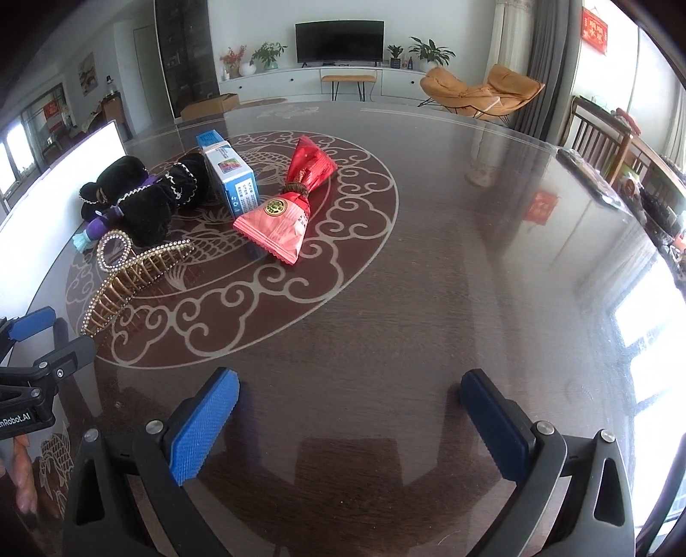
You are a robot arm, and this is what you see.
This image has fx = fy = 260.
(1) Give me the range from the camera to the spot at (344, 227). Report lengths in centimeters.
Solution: 17.5 cm
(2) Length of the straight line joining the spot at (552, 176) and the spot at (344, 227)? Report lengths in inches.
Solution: 12.9 in
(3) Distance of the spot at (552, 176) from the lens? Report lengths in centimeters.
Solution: 26.0 cm
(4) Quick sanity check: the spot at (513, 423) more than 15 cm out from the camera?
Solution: no
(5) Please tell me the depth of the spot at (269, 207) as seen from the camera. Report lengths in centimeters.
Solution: 14.7 cm
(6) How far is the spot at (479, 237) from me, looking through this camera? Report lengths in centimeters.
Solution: 17.1 cm
